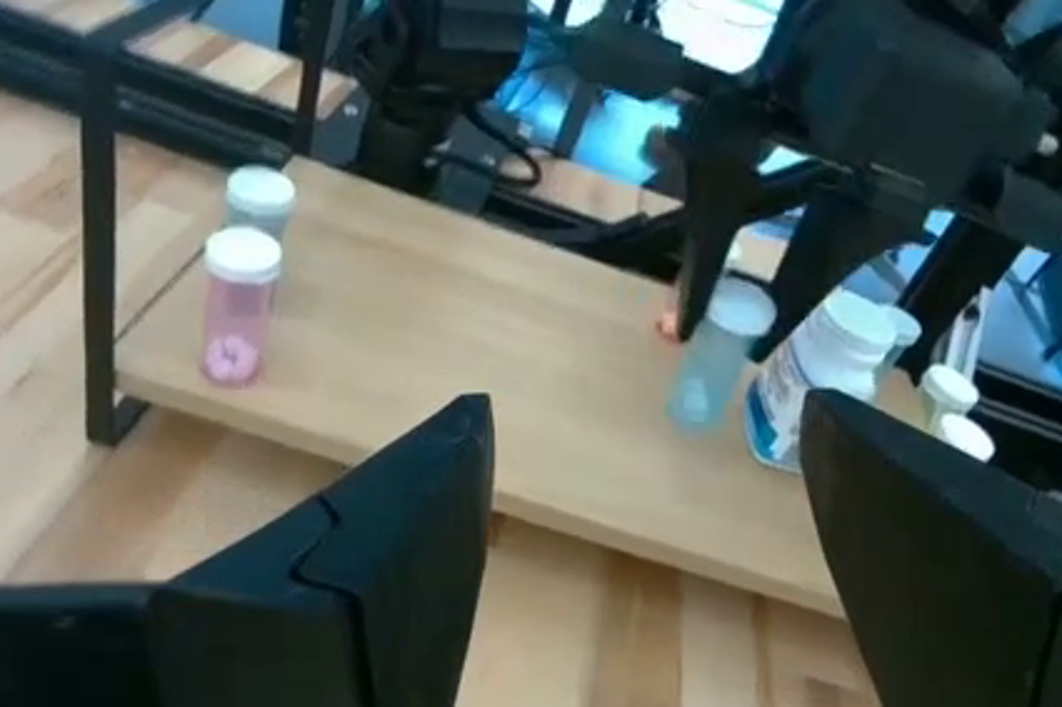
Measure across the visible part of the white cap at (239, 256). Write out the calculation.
Physical span ≈ 2.6 cm
Edges: (206, 256), (281, 256)
Span in pixels = 281 − 206 = 75 px
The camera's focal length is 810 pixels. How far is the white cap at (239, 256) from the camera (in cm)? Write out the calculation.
Depth = focal length × physical span ÷ span in pixels = 810 × 2.6 ÷ 75 = 28.1 cm
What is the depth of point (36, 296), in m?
0.38
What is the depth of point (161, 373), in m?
0.32
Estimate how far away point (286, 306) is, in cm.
37.1
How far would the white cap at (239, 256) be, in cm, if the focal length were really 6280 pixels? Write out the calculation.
Depth = focal length × physical span ÷ span in pixels = 6280 × 2.6 ÷ 75 = 217.7 cm
